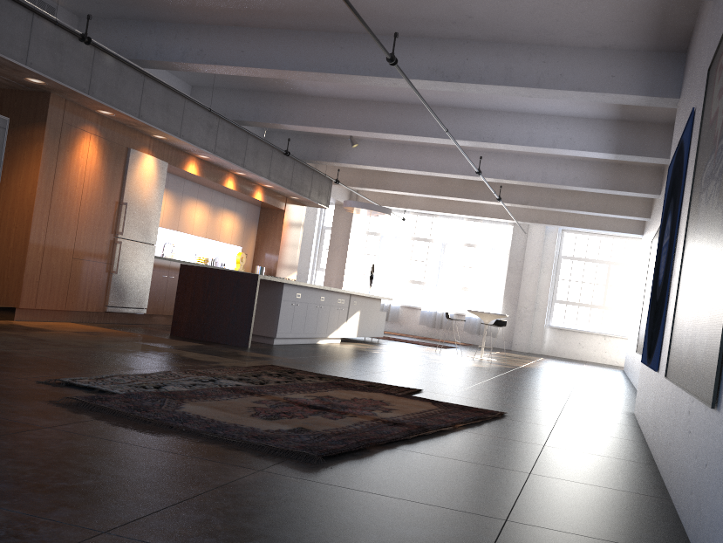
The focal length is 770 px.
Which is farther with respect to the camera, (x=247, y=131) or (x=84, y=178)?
(x=247, y=131)

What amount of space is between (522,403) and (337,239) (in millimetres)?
14106

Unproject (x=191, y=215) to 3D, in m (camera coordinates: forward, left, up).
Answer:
(13.79, 2.95, 0.97)

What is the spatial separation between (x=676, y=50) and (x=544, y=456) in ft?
17.8

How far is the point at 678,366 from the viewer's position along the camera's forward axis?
14.5 feet

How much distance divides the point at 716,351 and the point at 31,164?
8479mm

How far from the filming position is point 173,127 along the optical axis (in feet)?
36.3

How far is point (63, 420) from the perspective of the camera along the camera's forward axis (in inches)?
157

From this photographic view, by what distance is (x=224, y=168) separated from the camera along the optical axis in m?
13.4

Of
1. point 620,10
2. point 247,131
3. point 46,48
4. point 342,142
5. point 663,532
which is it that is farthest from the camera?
point 342,142

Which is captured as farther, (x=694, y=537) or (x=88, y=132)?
(x=88, y=132)

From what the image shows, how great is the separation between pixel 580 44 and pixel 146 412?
643 cm

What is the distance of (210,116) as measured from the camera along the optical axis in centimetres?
1197

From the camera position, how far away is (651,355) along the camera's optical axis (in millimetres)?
6704

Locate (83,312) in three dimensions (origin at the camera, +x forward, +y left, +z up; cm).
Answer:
(1057, 368, -56)

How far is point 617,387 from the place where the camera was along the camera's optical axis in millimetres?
12364

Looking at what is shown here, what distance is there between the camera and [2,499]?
258cm

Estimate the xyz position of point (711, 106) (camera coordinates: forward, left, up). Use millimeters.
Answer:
(4681, -2164, 1026)

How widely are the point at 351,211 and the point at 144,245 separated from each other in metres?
5.89

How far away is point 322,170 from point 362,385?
1204 centimetres

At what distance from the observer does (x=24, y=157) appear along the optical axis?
9.51 m

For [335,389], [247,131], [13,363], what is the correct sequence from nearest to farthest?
1. [13,363]
2. [335,389]
3. [247,131]

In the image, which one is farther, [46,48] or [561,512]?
[46,48]
